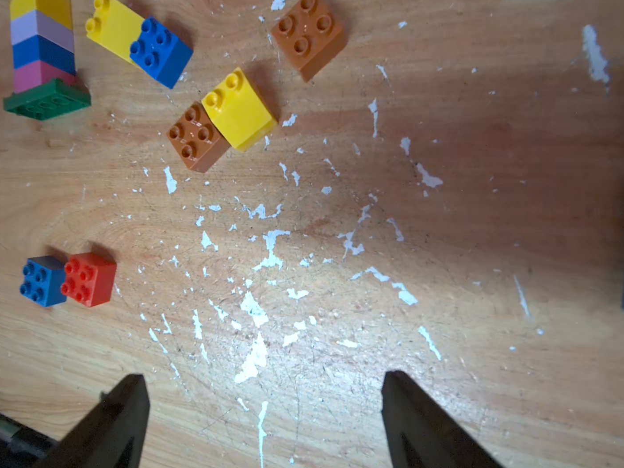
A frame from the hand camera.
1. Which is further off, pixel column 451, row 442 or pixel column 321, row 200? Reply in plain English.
Pixel column 321, row 200.
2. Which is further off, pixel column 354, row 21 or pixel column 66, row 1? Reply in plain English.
Pixel column 66, row 1.
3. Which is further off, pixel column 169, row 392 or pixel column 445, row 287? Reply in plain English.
Pixel column 169, row 392.
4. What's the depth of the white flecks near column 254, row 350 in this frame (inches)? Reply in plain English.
The white flecks near column 254, row 350 sits about 8.2 in away.
